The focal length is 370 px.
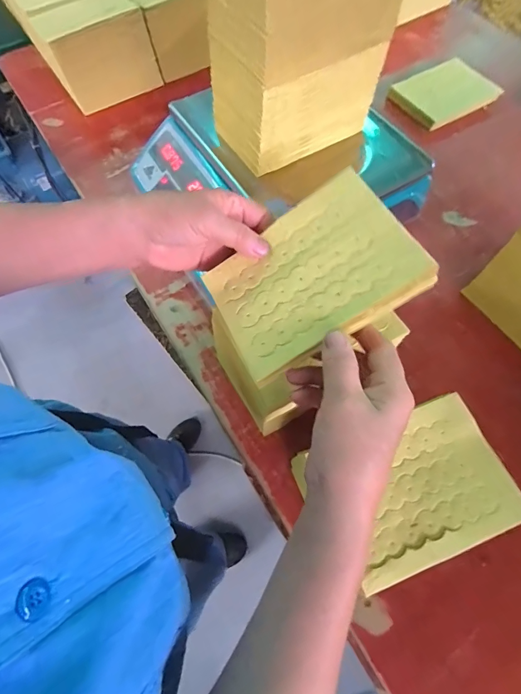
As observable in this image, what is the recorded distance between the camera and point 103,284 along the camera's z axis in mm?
1414

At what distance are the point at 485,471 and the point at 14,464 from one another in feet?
1.164

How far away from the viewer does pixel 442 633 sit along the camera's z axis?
0.338 m

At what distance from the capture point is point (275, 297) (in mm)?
313

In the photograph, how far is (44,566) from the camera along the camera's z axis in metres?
0.174

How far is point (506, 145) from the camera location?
0.615m

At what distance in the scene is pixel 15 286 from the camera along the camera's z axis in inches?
12.64

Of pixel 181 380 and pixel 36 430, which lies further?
pixel 181 380

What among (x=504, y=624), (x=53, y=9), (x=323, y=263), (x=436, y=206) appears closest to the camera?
(x=323, y=263)

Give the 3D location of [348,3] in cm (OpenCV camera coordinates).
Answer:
(8.2, -32.2, 34.5)

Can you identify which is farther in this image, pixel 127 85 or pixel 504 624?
pixel 127 85

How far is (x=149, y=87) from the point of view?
0.689 meters

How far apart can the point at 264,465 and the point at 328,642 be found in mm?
196

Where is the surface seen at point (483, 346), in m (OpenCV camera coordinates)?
(0.283, 0.000, 0.466)

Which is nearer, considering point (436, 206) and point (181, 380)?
point (436, 206)

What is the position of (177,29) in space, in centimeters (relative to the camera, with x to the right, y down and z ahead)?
(-14.2, -54.5, 63.1)

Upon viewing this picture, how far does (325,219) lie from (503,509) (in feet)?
0.943

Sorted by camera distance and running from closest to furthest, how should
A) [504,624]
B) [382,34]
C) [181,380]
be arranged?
[504,624] → [382,34] → [181,380]

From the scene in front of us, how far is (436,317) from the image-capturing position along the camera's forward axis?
1.580 feet

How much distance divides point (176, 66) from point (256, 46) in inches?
17.11

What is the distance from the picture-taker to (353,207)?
0.302 m

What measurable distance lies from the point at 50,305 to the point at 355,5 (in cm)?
137.5

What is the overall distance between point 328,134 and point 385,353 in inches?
12.74
